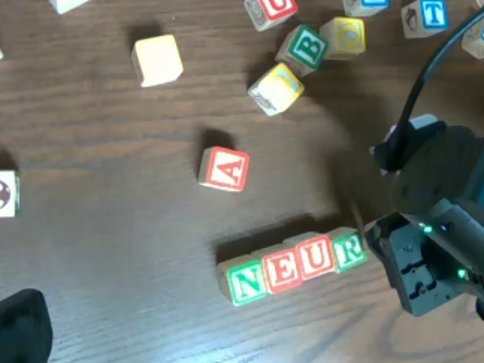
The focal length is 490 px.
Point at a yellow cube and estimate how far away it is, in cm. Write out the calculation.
Location: (342, 32)
Edges: (342, 18), (342, 59)
Span in pixels = 59 − 18 = 41 px
Physical span ≈ 3.5 cm
Depth = focal length × physical span ÷ span in pixels = 490 × 3.5 ÷ 41 = 41.8 cm
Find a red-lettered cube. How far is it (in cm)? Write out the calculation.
Location: (223, 174)
Edges: (202, 164), (246, 174)
Span in pixels = √((246 − 202)² + (174 − 164)²) = 45 px
Physical span ≈ 3.5 cm
Depth = focal length × physical span ÷ span in pixels = 490 × 3.5 ÷ 45 = 38.1 cm
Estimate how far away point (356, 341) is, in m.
0.441
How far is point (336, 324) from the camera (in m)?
0.435
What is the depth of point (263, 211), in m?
0.417
